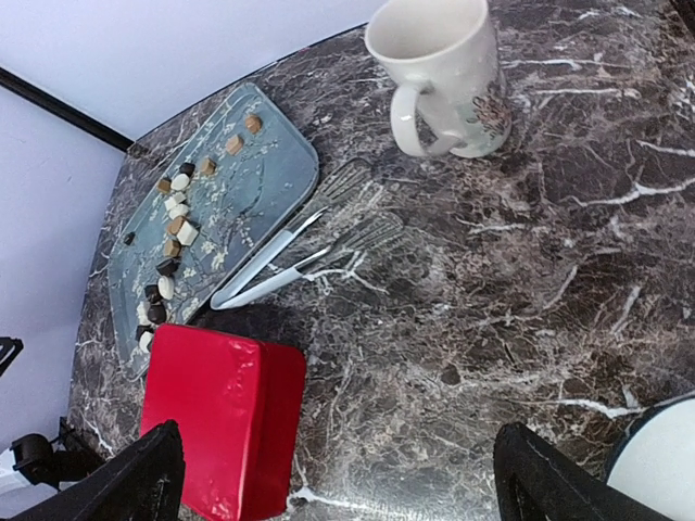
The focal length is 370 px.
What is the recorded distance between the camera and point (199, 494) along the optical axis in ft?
0.947

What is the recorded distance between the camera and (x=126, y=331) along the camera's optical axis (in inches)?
21.72

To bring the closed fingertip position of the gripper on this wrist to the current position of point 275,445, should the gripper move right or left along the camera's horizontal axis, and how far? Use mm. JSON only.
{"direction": "left", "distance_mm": 56}

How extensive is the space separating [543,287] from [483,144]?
0.130m

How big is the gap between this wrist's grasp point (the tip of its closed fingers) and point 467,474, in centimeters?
20.8

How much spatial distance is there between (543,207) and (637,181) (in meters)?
0.088

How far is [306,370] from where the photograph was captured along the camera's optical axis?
0.346 m

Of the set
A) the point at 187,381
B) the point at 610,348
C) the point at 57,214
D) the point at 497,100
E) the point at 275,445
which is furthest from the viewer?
the point at 57,214

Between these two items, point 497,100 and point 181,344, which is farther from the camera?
point 181,344

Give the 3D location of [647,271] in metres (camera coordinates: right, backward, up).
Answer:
(0.231, -0.210, -0.008)

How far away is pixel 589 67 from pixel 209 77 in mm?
629

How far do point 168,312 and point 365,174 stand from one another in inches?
13.13

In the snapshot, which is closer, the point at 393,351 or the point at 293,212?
the point at 393,351

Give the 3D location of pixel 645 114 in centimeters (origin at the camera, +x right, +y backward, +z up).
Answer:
(27.4, -23.3, 13.0)

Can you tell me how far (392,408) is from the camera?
0.290 meters

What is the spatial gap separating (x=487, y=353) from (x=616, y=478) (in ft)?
0.454

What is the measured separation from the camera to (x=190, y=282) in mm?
479

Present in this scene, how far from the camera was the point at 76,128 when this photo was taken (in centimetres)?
75.3

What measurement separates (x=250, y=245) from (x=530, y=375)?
0.330 meters

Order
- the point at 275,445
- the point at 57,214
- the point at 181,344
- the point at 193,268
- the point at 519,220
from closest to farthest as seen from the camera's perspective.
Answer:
the point at 519,220
the point at 275,445
the point at 181,344
the point at 193,268
the point at 57,214

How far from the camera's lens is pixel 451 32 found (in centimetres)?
25.0

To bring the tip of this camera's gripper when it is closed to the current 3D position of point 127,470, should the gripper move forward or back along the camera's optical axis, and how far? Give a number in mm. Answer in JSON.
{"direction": "back", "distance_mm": 29}

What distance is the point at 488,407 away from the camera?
0.250m

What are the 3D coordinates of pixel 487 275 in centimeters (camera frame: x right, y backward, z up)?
(12.0, -28.2, -1.1)

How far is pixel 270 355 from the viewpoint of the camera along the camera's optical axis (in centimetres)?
31.1

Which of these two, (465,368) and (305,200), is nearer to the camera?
(465,368)

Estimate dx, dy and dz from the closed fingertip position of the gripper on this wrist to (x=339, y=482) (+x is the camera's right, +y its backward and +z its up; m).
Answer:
(0.002, -0.198, -0.145)
